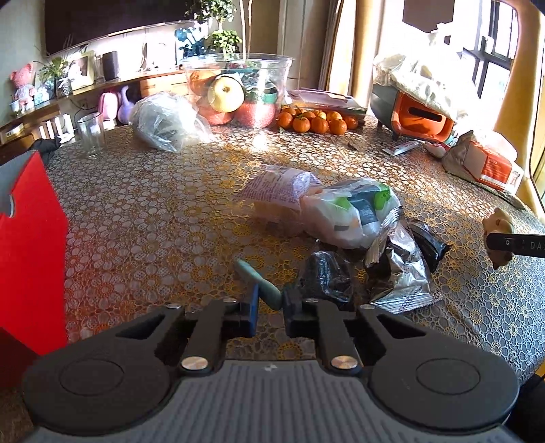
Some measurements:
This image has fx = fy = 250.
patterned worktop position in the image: (153, 211)
